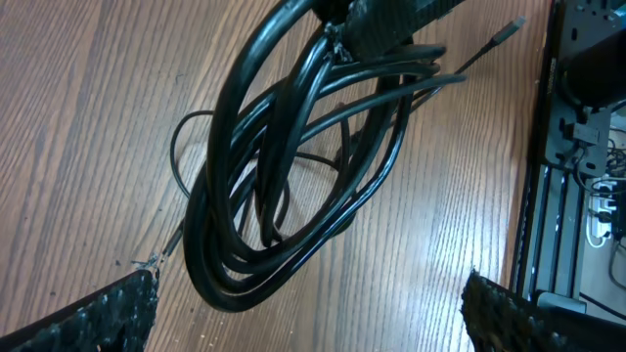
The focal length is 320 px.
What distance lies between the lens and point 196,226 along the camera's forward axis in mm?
82

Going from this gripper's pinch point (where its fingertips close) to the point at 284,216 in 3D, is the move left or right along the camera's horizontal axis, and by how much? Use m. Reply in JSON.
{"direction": "left", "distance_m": 0.028}

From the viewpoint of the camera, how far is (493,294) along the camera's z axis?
0.264ft

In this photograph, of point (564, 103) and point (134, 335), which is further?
point (564, 103)

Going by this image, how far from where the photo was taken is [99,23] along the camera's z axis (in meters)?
0.321

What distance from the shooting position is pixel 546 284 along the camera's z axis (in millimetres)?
312

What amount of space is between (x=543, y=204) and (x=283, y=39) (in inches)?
12.79

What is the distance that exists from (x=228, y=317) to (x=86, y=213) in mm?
162

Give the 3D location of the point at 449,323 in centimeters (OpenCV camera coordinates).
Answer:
(13.5, 14.6, 31.4)

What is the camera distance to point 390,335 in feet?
1.002

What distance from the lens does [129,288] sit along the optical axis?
0.082m

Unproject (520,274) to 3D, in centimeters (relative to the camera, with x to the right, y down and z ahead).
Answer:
(21.1, 10.0, 32.2)

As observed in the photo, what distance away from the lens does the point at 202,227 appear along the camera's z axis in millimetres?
83

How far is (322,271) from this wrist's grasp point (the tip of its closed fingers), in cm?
22.0

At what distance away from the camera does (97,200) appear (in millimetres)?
294

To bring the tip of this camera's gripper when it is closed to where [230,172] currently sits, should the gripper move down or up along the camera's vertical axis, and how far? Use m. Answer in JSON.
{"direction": "up", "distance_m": 0.035}

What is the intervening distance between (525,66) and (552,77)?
37 millimetres

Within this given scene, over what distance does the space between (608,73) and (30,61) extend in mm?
549

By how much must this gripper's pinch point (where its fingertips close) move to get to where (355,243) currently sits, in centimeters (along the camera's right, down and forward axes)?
(4.2, 3.3, 22.0)

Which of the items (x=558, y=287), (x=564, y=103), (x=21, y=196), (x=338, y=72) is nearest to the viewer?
(x=338, y=72)

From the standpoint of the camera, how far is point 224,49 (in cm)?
33.2

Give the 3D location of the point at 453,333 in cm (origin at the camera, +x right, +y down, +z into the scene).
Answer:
(13.8, 15.6, 31.3)

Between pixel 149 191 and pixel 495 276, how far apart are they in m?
0.357

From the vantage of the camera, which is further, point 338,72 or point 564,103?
point 564,103

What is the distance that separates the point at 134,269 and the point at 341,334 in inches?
7.93

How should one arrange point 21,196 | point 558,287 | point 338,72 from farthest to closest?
point 558,287, point 21,196, point 338,72

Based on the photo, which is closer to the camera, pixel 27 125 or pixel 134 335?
pixel 134 335
